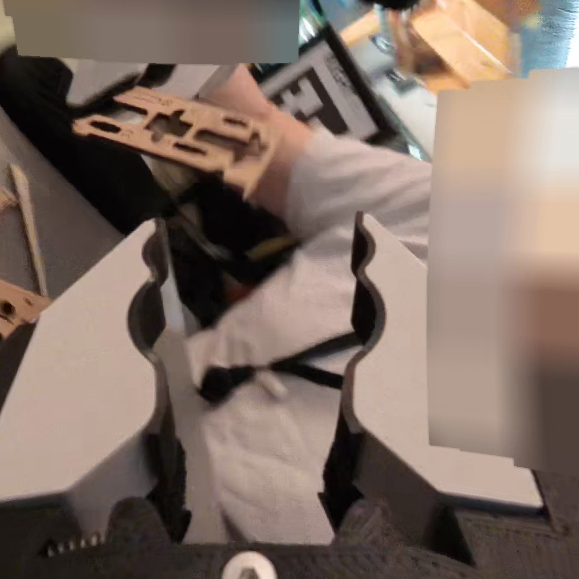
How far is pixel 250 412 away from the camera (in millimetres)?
408

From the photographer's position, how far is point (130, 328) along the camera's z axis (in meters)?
0.090

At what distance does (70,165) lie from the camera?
334 mm

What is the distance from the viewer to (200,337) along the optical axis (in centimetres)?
50.4

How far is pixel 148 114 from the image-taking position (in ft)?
0.494

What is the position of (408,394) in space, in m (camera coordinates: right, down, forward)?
(0.019, 0.017, 0.079)

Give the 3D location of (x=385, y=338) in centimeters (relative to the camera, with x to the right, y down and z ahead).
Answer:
(1.8, 0.9, 9.0)

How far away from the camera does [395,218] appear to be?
0.486 metres

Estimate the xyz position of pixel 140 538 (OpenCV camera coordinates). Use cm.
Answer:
(-1.9, 3.0, 5.8)

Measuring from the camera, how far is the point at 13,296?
22.9 cm

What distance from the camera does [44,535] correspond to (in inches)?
2.33

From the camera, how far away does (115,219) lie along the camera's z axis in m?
0.372
